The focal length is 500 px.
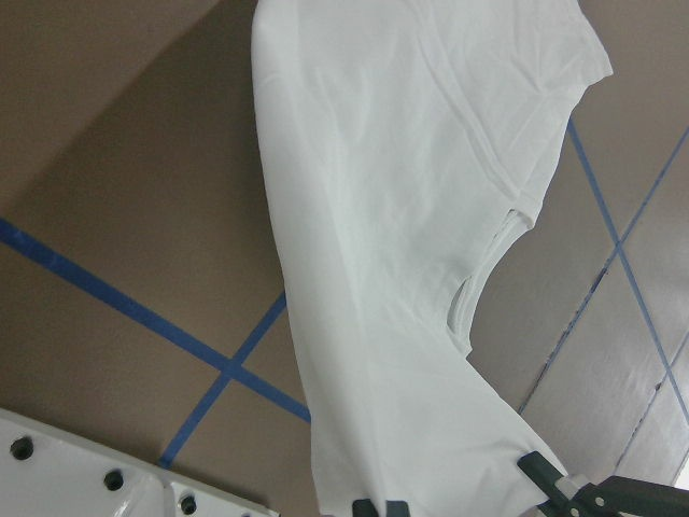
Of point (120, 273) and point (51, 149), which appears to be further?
point (120, 273)

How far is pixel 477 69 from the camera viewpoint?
417 millimetres

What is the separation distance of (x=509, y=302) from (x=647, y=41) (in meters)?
0.40

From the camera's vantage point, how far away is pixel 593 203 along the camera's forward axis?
0.62m

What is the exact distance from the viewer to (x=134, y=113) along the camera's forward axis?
0.28 meters

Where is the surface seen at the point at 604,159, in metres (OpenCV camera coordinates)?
(0.321, -0.126, 0.620)

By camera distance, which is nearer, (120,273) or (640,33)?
(120,273)

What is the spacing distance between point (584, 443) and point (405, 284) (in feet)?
1.62

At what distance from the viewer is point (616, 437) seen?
0.79 m

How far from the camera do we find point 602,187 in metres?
0.63

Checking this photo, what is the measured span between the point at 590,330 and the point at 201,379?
542 mm

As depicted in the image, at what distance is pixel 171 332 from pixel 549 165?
15.45 inches

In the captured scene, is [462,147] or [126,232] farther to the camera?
[462,147]

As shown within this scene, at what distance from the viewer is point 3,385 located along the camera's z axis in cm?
26.9

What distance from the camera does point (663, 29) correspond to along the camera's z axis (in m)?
0.66

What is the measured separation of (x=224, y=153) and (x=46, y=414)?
0.18m

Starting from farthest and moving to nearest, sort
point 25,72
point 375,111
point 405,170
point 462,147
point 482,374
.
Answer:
point 482,374 > point 462,147 > point 405,170 > point 375,111 > point 25,72

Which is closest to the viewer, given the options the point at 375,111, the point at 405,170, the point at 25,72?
the point at 25,72

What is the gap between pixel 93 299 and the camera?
11.36 inches

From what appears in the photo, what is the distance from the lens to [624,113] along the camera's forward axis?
2.074 ft

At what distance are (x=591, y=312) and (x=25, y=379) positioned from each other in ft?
2.09

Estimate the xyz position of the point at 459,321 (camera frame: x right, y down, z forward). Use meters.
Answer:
(0.104, 0.055, 0.457)

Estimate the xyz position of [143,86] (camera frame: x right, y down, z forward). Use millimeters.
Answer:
(-115, -100, 286)
